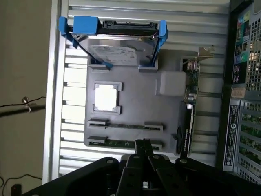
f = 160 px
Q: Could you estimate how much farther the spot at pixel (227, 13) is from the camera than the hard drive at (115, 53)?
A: 8.1 cm
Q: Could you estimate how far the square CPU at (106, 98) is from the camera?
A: 31.3 cm
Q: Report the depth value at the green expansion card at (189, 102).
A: 25.4 cm
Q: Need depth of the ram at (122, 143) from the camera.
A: 31.8 cm
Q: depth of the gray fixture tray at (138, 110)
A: 32.3 cm
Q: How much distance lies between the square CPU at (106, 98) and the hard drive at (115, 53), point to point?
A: 10.6 cm
